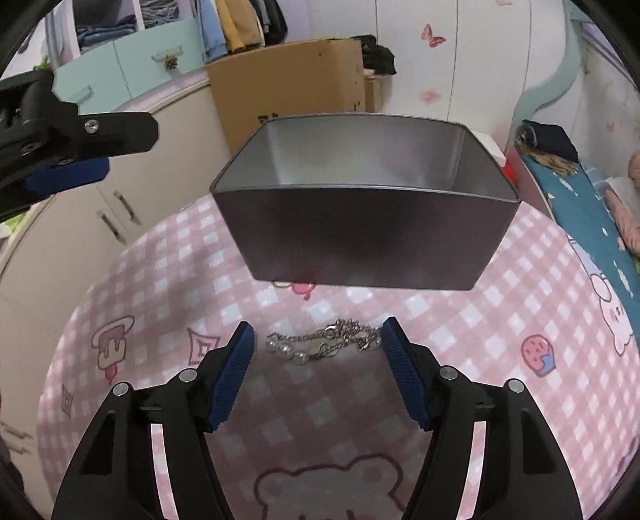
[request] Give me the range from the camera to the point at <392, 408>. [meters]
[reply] About 0.099 meters.
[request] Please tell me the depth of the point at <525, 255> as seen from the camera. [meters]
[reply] Maybe 0.139 meters.
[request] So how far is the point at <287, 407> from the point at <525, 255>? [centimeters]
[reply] 19.4 centimeters or so.
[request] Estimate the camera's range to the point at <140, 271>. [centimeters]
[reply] Maybe 17.3 centimeters.
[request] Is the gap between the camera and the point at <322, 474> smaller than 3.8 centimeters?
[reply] no
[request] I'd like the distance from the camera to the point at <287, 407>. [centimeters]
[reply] Approximately 10.6 centimeters.
